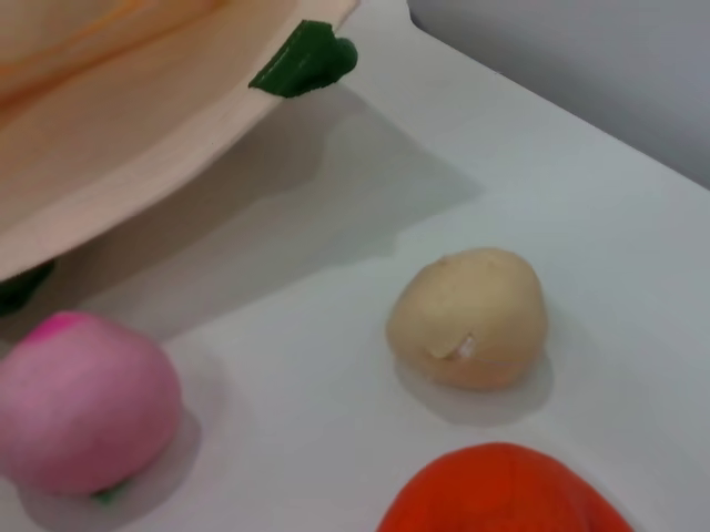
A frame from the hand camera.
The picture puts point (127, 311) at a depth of 307 millimeters.
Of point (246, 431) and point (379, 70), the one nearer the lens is point (246, 431).
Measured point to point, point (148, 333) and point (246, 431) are 71 millimeters apart.
